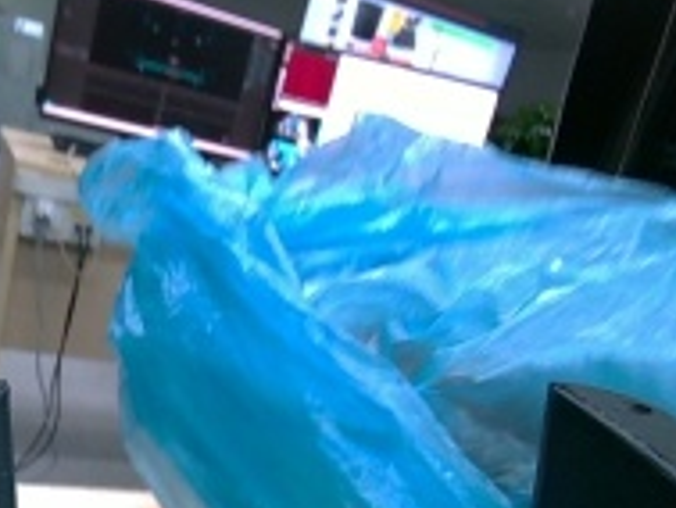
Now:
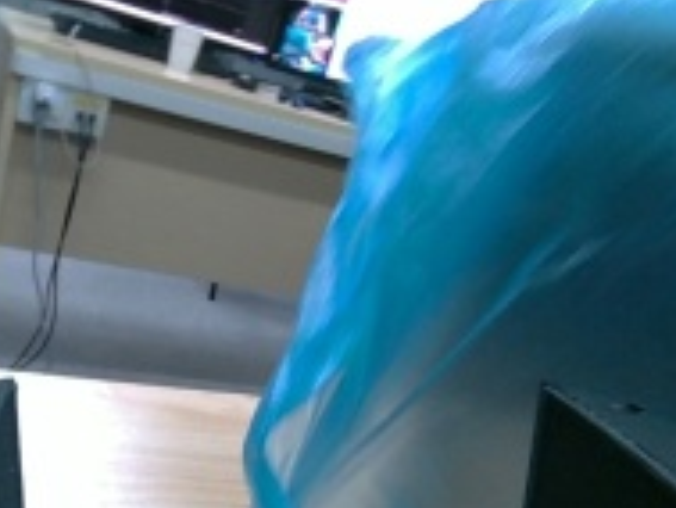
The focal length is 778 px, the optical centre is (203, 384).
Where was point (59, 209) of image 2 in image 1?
[59, 313]
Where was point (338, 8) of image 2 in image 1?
[317, 117]
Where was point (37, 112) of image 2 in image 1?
[38, 226]
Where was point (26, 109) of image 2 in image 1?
[28, 223]
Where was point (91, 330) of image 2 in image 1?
[95, 423]
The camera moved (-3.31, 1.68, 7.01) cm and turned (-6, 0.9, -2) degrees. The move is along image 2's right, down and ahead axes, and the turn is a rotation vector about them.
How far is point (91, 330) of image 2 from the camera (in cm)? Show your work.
Match in image 1: (95, 423)
Lens distortion: small
Without the rotation = (95, 423) rotated by (6, -0.9, 2) degrees = (83, 337)
Disparity in x = 83 - 91 = -8 px, too small to triangulate
Depth by eye ≈ 215.4 cm
